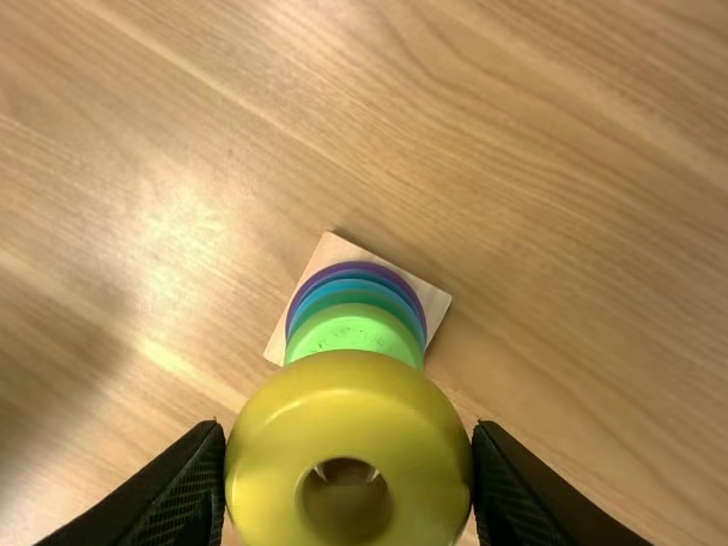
camera depth of the spot at (526,60)	274 millimetres
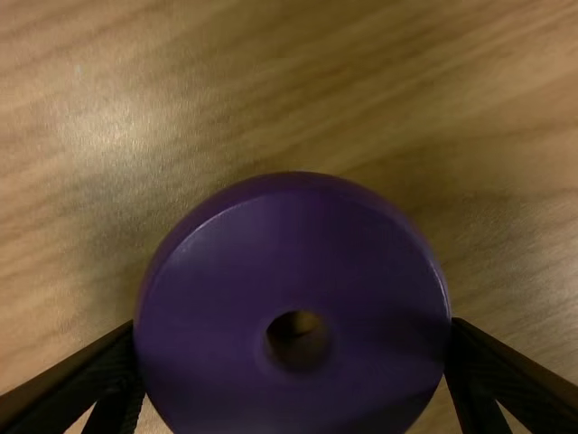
camera depth of the spot at (389,313)	77 millimetres
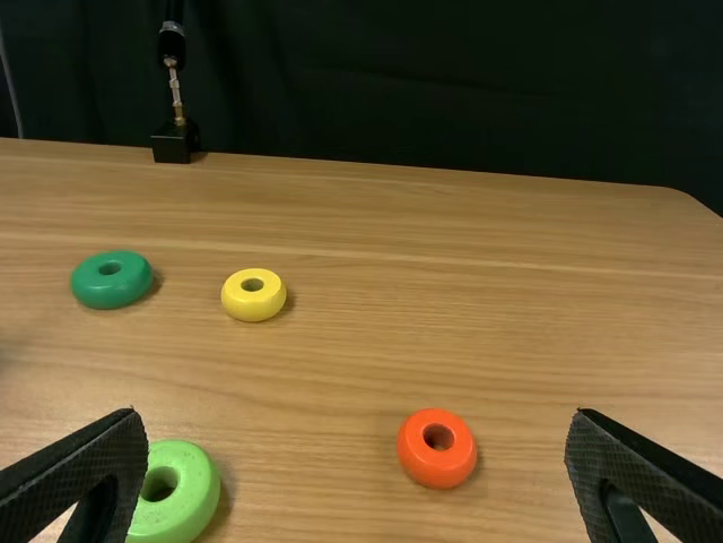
camera depth of the black stand at pixel (172,144)	549 millimetres
